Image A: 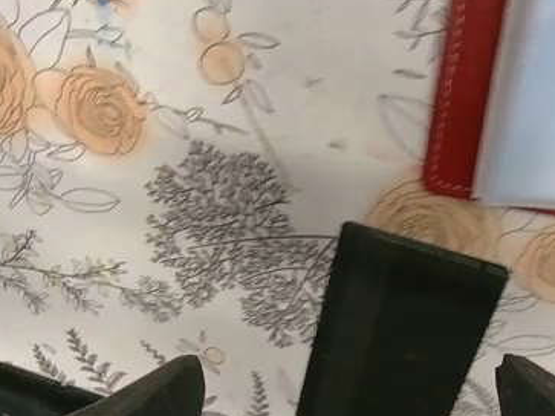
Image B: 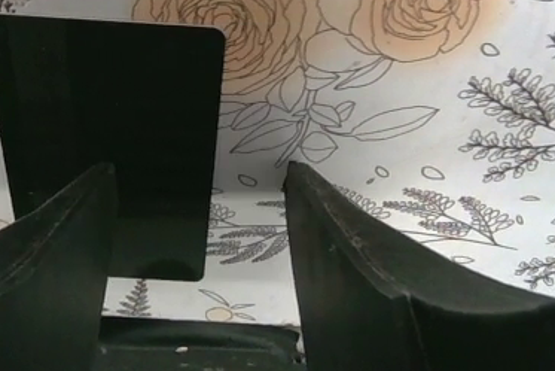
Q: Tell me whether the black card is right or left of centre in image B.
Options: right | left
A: left
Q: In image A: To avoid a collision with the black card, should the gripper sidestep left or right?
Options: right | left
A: left
